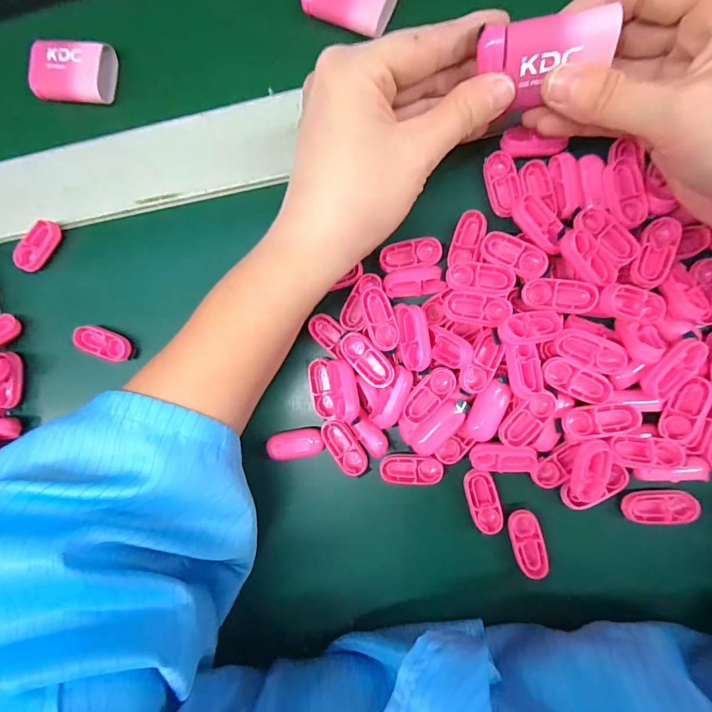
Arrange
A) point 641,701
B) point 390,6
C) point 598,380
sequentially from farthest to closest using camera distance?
1. point 390,6
2. point 598,380
3. point 641,701

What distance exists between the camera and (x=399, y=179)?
0.577 feet

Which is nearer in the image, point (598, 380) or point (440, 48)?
point (440, 48)

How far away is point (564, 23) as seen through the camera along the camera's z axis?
6.58 inches

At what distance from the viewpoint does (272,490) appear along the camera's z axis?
0.274 meters

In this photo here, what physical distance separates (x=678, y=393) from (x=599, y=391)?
0.128 ft

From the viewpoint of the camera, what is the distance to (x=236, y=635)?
9.35 inches

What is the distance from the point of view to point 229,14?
661 mm

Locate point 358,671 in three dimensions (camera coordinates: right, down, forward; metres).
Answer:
(0.001, 0.159, 0.215)

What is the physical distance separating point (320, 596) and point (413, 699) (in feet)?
0.314

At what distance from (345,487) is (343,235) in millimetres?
172

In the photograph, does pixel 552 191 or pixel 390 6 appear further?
pixel 390 6

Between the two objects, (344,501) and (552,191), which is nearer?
(552,191)

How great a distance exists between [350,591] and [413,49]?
0.919ft

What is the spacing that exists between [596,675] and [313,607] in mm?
147

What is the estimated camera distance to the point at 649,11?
0.168 meters

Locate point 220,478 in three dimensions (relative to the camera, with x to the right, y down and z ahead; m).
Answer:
(-0.063, 0.057, 0.197)

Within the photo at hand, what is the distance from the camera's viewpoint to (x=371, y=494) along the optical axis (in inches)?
11.02

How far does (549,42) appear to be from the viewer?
0.560 feet

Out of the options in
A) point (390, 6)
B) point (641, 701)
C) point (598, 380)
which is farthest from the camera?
point (390, 6)

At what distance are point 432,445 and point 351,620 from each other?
0.121m

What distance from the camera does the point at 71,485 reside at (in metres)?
0.172

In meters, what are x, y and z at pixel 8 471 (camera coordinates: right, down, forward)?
(-0.157, 0.052, 0.193)
